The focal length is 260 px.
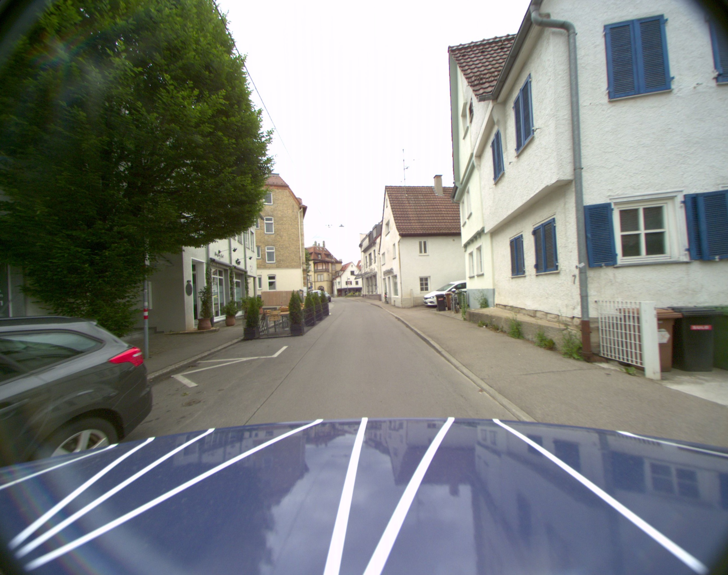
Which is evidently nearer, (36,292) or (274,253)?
(36,292)

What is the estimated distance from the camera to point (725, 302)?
3.92 m

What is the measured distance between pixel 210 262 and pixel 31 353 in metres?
10.7

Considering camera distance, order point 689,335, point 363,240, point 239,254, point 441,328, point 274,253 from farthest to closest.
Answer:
1. point 363,240
2. point 274,253
3. point 239,254
4. point 441,328
5. point 689,335

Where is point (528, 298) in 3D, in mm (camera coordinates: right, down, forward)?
(4100, 198, 6426)

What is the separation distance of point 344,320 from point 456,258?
964 centimetres

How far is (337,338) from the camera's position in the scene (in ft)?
28.3

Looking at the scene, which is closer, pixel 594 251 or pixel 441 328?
pixel 594 251

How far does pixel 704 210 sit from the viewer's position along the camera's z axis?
3909 mm

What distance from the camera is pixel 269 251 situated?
1164 inches

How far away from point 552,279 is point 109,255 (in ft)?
29.1

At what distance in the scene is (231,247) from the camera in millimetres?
14692

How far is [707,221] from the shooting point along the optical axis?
393cm

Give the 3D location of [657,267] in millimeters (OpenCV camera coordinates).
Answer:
(4794, -368, 4189)

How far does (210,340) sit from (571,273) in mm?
10155

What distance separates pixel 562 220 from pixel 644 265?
1407 mm

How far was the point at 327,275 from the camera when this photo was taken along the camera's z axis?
241ft

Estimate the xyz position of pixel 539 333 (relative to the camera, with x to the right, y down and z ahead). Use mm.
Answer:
(3689, 910, 5426)

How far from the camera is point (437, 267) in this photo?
17.8 metres

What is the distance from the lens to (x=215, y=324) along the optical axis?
12000 mm

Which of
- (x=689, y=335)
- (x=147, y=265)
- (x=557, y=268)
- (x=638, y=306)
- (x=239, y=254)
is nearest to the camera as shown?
(x=689, y=335)

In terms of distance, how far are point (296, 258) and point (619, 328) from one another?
1159 inches

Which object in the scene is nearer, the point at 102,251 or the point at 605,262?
the point at 605,262
